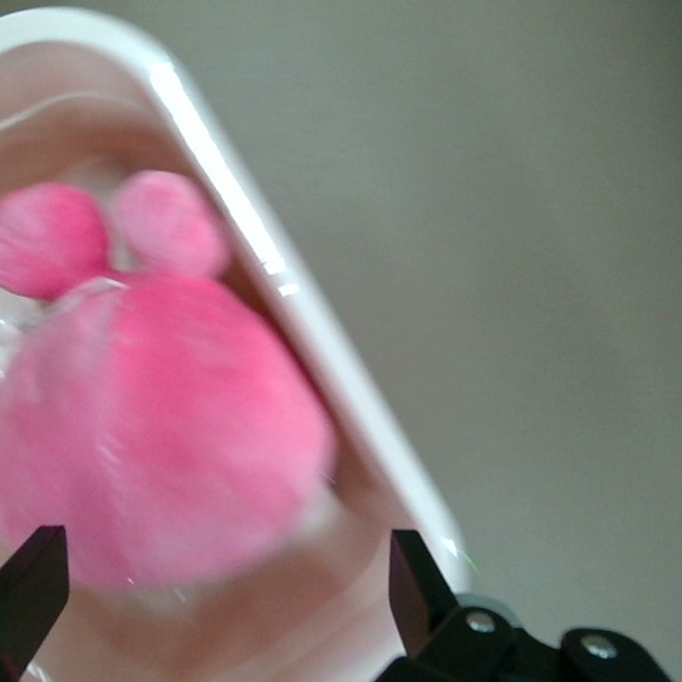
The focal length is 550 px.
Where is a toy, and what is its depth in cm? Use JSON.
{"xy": [155, 422], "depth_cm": 21.3}
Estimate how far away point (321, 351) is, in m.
0.25
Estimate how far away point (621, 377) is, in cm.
39.2
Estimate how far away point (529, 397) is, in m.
0.39
